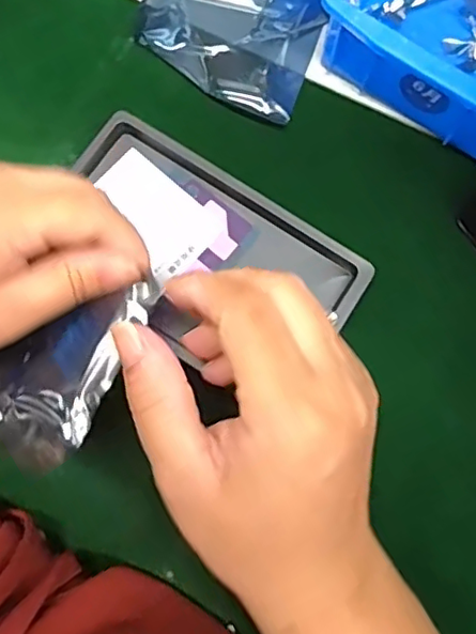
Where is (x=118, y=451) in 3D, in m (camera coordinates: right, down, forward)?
(-0.059, 0.064, 0.323)

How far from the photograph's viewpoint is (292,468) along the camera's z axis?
0.192m

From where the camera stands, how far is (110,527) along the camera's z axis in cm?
31.7

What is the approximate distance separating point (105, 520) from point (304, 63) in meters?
0.273

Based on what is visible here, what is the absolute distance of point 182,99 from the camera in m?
0.363

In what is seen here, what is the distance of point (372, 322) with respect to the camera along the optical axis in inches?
13.49

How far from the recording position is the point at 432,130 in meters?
0.350

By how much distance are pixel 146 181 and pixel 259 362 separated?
0.169 meters

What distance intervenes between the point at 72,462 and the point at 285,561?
153mm

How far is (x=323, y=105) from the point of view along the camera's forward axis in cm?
36.4

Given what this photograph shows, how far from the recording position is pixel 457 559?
32.3cm

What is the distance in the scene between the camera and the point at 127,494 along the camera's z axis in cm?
32.0

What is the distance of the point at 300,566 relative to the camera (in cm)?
20.4

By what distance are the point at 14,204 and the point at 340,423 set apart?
13.0 cm

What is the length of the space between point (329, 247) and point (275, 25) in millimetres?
150

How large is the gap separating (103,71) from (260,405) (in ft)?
0.832

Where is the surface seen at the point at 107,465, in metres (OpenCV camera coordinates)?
(-0.064, 0.070, 0.322)

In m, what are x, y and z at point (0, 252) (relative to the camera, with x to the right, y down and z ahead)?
(-0.081, -0.024, 0.216)
